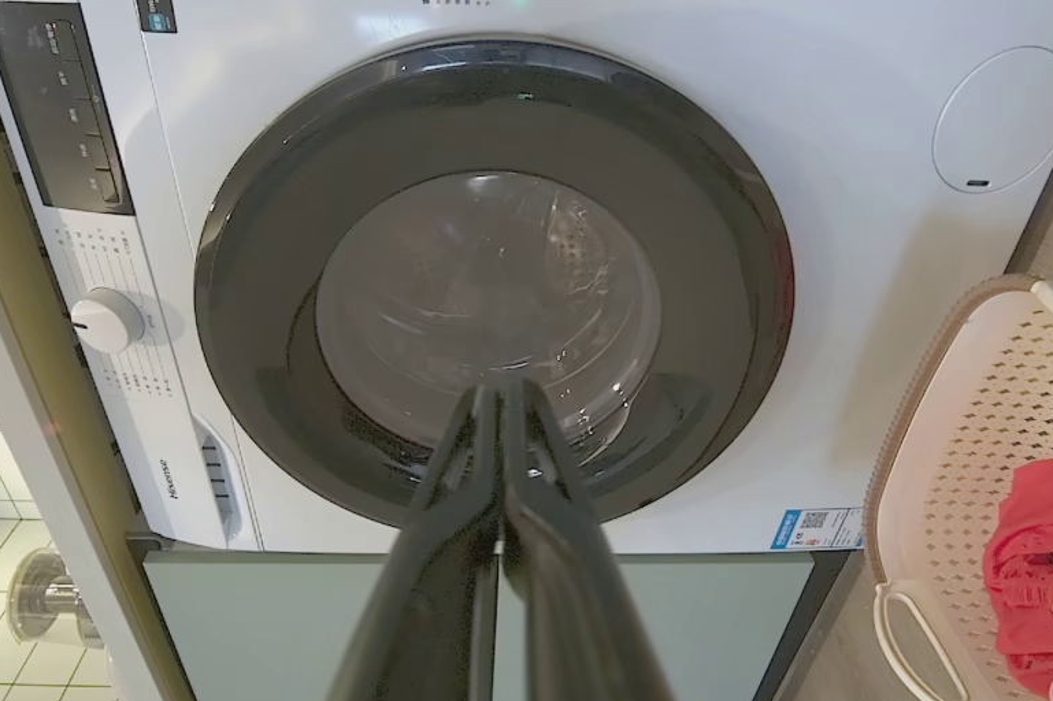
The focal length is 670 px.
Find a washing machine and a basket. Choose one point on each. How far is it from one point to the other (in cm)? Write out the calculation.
Washing machine: at (629, 164), depth ~ 47.3 cm
Basket: at (1049, 352), depth ~ 47.0 cm
Difference across the image ~ 33.0 cm
Depth difference = 47.3 - 47.0 = 0.3 cm
Straight-line distance = sqrt(difference across the image**2 + depth difference**2) = sqrt(33.0**2 + 0.3**2) = 33.0 cm
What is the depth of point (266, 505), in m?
0.68
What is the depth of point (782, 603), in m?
0.80
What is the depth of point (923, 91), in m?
0.49
